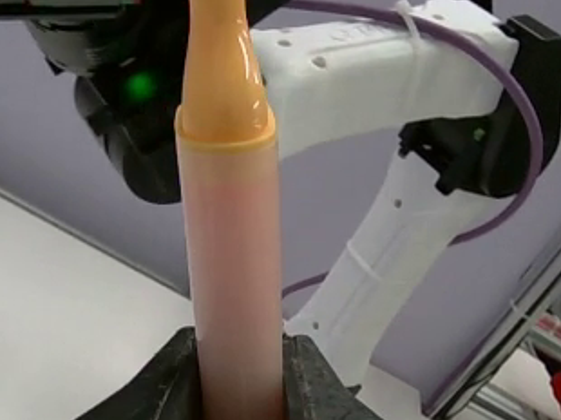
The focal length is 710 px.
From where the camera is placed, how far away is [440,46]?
400 mm

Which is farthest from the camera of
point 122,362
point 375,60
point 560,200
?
point 560,200

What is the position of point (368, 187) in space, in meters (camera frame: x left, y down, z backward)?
(-0.104, -0.026, -0.850)

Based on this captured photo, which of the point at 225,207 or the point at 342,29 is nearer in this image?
the point at 225,207

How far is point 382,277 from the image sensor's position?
52.4cm

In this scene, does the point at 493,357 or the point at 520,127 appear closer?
the point at 520,127

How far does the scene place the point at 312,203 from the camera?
0.861 m

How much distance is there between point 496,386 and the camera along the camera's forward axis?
3.696 ft

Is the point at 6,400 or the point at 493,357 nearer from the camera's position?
the point at 6,400

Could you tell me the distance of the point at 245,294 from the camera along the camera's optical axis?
10.7 centimetres

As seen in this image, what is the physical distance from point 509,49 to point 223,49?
35.4 centimetres

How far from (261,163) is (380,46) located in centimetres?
29.8

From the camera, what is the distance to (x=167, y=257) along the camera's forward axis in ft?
2.937

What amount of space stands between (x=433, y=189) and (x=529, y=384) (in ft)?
2.795

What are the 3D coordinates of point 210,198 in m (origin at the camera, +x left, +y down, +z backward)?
(0.010, -0.002, -0.100)

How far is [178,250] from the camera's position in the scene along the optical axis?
2.922ft

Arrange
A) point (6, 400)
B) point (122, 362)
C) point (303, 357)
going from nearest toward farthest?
point (303, 357) → point (6, 400) → point (122, 362)

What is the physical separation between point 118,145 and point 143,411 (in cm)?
23.8

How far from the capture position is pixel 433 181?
48.8 cm

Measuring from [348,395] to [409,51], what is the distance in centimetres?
31.5

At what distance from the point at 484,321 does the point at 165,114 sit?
2.265 ft

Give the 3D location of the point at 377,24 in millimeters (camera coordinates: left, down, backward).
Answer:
(-54, -103, -405)

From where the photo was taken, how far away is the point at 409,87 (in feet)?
1.311
